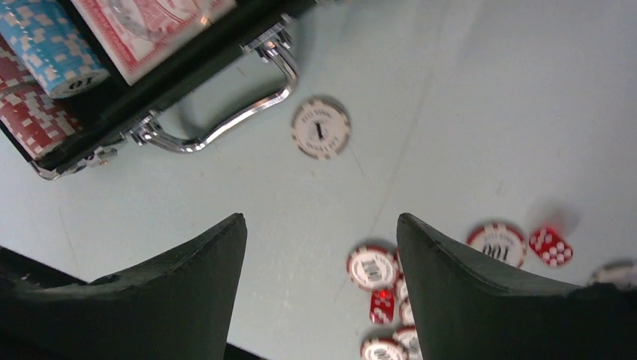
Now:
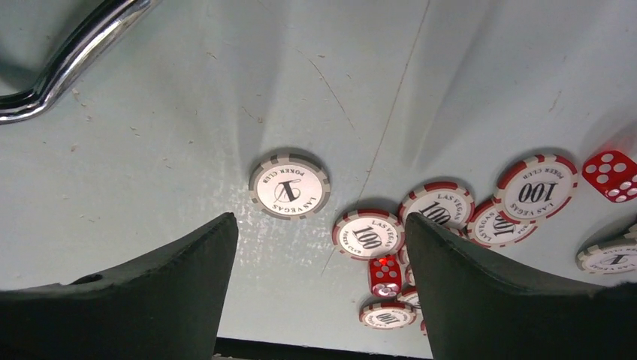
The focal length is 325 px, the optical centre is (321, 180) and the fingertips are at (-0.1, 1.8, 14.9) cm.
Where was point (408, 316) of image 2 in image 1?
[401, 357]
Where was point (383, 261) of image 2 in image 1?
[382, 294]
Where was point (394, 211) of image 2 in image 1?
[392, 252]
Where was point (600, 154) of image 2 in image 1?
[539, 229]
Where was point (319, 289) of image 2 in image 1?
[332, 315]
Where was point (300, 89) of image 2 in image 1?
[338, 157]
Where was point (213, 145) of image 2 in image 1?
[282, 185]
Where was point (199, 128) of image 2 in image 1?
[276, 173]
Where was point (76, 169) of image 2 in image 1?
[198, 187]
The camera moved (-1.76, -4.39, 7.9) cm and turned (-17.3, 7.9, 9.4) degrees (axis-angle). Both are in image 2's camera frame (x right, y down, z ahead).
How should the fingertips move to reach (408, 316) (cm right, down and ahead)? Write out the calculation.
In image 1: (401, 357)
Lens distortion: small
Without the rotation = (401, 357) rotated by (17.3, -7.9, -9.4) degrees = (366, 233)
Parallax in y = 233 - 316 = -83 px
Pixels from centre = 233 - 180 = 53 px
Depth = (focal length * move down - pixels from centre * move ahead) / parallax = (325 * (-4.39) - 53 * 7.9) / (-83) = (-1426.75 - 418.7) / (-83) = -1845.45 / (-83) = 22.2 cm
Right of the camera ≈ 6.0 cm
Down from the camera ≈ 9.5 cm
From the fingertips = (right, down, depth) - fingertips = (6.0, 9.5, 22.2) - (-0.1, 1.8, 14.9) = (6.1, 7.7, 7.3) cm
Between the fingers? no
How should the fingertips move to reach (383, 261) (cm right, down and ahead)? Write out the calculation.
In image 1: (382, 294)
Lens distortion: small
Without the rotation = (382, 294) rotated by (17.3, -7.9, -9.4) degrees = (343, 184)
Parallax in y = 184 - 261 = -77 px
Pixels from centre = 184 - 180 = 4 px
Depth = (focal length * move down - pixels from centre * move ahead) / parallax = (325 * (-4.39) - 4 * 7.9) / (-77) = (-1426.75 - 31.6) / (-77) = -1458.35 / (-77) = 18.9 cm
Right of the camera = (x - centre x) * depth / focal length = (383 - 321) * 18.9 / 325 = 3.6 cm
Down from the camera = (y - centre y) * depth / focal length = (261 - 180) * 18.9 / 325 = 4.7 cm
From the fingertips = (right, down, depth) - fingertips = (3.6, 4.7, 18.9) - (-0.1, 1.8, 14.9) = (3.7, 2.9, 4.0) cm
Between the fingers? no
